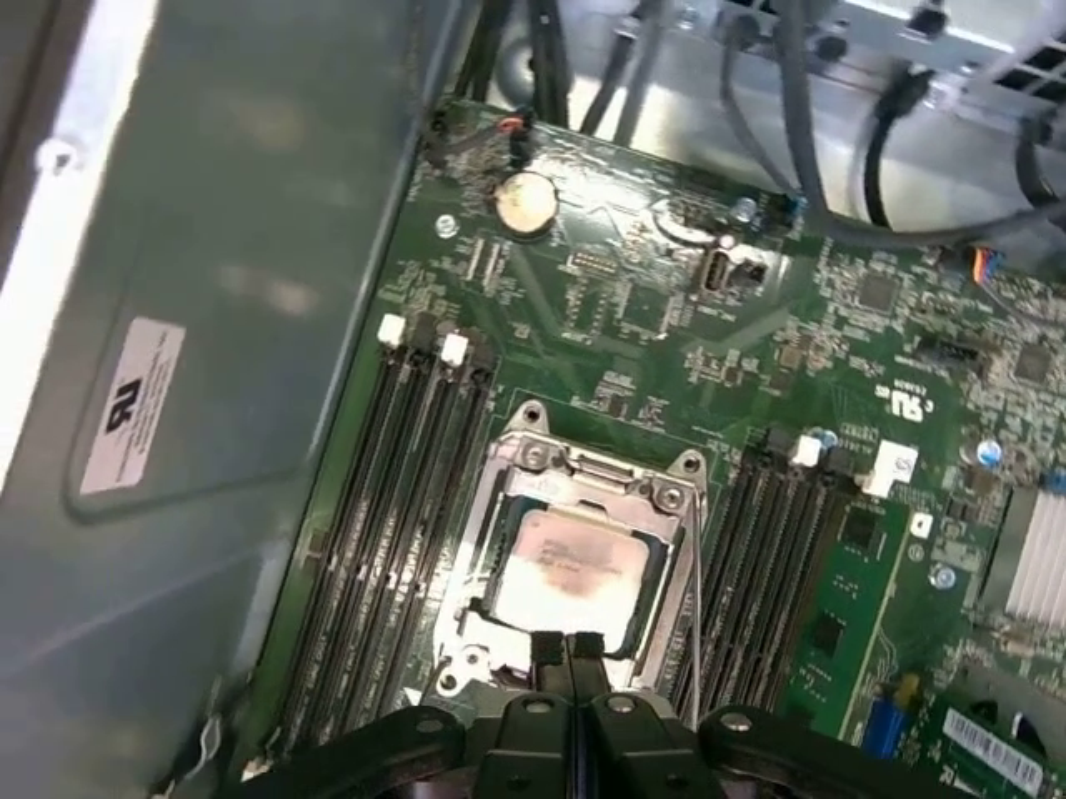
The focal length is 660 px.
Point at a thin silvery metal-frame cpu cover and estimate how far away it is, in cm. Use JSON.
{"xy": [587, 475], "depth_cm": 21.6}
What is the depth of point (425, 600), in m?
0.219
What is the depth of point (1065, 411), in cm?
22.2
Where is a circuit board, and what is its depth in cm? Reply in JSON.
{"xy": [667, 333], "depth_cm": 22.2}
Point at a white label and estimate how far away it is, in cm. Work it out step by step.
Position in the image: (132, 408)
Edge pixels: (107, 490), (160, 322)
Size in pixels = sqrt((160 - 107)^2 + (490 - 322)^2) = 176 px
Real size: about 3.0 cm
Depth = focal length * real size / size in pixels = 660 * 3.0 / 176 = 11.2 cm
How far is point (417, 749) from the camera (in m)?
0.099
